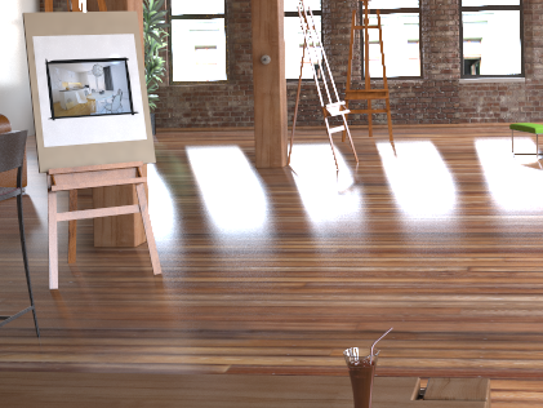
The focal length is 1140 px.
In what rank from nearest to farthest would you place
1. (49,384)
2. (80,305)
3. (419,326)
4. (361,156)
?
(49,384) < (419,326) < (80,305) < (361,156)

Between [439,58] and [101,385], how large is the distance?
13.9m

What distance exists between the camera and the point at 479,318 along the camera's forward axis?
5567mm

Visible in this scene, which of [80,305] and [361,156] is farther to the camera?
[361,156]

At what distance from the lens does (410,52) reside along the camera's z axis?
54.3 ft

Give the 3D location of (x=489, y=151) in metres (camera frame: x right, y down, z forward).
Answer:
(2.48, -0.58, 12.88)

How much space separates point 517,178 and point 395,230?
2.84 m

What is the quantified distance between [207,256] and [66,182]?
112cm

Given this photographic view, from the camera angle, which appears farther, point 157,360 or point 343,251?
point 343,251

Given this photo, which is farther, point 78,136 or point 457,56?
point 457,56

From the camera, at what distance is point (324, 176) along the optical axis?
36.9ft

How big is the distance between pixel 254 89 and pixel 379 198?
2865 mm

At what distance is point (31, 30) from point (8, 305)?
161 centimetres

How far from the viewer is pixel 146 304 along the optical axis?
622cm

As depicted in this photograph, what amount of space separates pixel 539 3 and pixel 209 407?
1413 centimetres

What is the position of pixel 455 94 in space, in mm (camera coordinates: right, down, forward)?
(2659, -1559, 16321)

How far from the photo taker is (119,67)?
7.00m

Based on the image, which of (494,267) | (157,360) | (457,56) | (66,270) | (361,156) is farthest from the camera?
(457,56)

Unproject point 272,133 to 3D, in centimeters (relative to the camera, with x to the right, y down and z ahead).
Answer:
(1, -74, 1206)

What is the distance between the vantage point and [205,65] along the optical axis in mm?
17299

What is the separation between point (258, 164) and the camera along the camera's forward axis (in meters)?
12.1

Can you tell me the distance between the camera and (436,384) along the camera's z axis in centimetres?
278

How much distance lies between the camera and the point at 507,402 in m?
4.33
